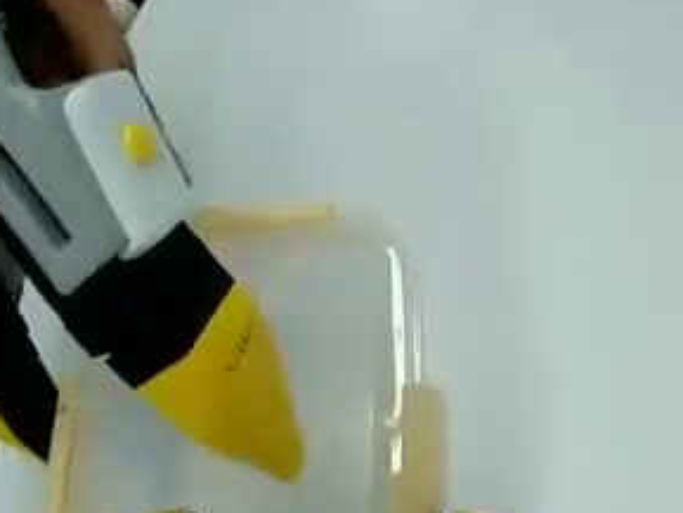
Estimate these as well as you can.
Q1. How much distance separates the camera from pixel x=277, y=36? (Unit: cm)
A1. About 32.5 cm.

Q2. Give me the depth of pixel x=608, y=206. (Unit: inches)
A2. About 8.9 in.

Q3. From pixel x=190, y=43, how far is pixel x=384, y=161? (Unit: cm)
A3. About 19.4 cm.

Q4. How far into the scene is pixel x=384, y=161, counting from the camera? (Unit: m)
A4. About 0.258 m.

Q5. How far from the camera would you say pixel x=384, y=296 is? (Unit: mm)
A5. About 223 mm.

